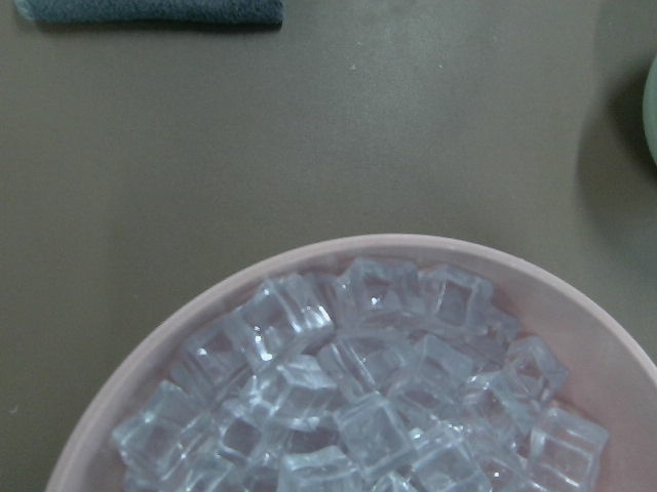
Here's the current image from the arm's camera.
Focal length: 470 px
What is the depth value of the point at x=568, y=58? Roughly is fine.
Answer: The camera is 26 centimetres from the point at x=568, y=58.
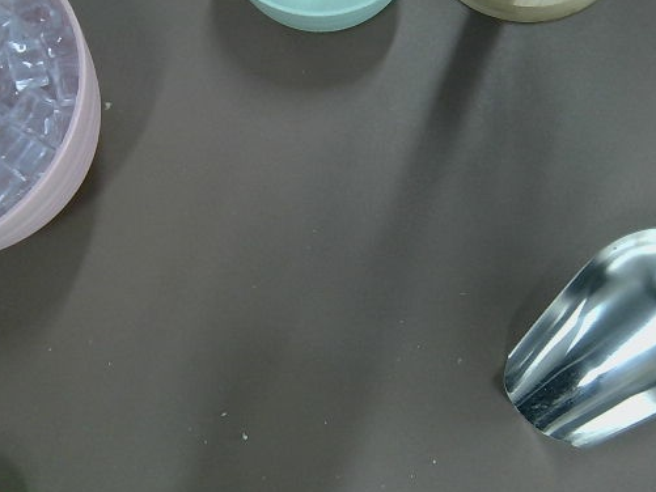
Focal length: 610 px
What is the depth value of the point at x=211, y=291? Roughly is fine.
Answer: The camera is 40 centimetres from the point at x=211, y=291.
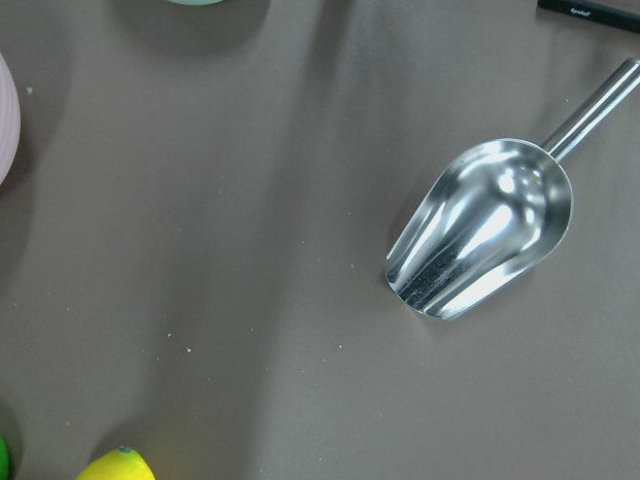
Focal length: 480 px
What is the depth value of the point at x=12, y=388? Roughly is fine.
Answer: The camera is 37 centimetres from the point at x=12, y=388.
